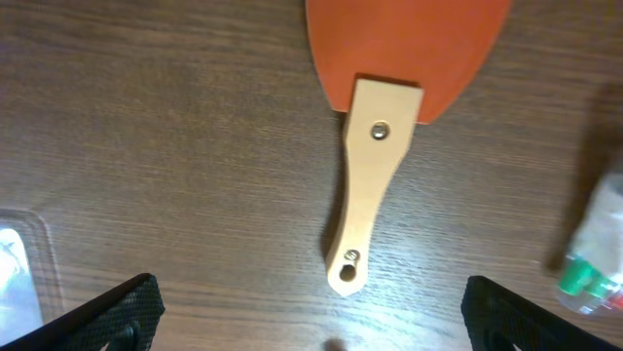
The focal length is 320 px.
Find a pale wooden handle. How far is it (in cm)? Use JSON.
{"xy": [385, 101], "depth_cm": 15.9}
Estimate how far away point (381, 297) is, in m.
0.219
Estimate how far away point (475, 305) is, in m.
0.089
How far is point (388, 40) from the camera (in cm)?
15.3
